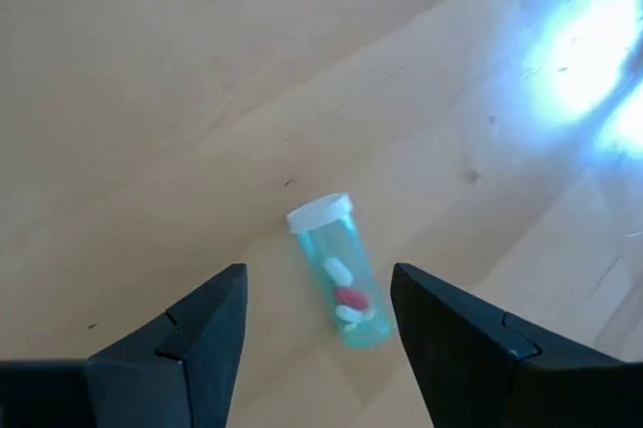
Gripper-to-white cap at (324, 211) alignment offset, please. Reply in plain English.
Translate 0.7 centimetres right and 0.3 centimetres up.
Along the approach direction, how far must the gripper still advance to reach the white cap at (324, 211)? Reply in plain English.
Around 5.4 centimetres to go.
